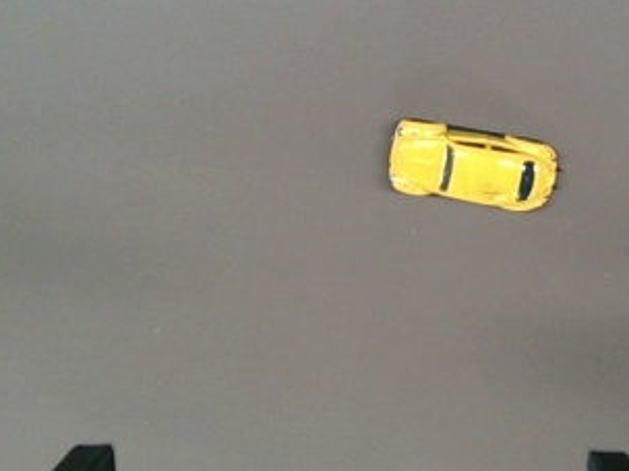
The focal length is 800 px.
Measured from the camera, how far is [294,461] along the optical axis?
602mm

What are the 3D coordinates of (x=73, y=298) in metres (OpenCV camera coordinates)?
(-0.169, 0.044, 0.597)

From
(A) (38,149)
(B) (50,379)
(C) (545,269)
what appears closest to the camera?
(C) (545,269)

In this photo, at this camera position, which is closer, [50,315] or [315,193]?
[315,193]

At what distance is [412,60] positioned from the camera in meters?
0.505

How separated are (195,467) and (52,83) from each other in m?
0.295

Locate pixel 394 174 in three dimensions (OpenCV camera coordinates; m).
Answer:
(0.052, -0.039, 0.512)

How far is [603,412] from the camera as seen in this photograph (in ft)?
1.795

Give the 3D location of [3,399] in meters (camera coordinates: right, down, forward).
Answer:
(-0.228, 0.120, 0.631)

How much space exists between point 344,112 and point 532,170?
12.8cm

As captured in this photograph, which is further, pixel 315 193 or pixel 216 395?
pixel 216 395

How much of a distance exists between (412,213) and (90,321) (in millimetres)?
246

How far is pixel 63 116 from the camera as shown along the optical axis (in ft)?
1.835

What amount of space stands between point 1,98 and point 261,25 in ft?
0.617

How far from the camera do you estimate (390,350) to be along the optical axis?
22.20 inches

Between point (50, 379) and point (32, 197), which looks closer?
point (32, 197)

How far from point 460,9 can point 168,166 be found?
22.1 centimetres

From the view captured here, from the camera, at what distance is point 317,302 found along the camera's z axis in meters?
0.564

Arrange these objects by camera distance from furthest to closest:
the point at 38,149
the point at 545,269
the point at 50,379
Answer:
the point at 50,379, the point at 38,149, the point at 545,269

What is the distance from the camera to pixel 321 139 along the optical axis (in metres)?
0.531

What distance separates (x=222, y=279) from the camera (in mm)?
572

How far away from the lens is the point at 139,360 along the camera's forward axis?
60.1 cm

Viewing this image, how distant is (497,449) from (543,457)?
33mm
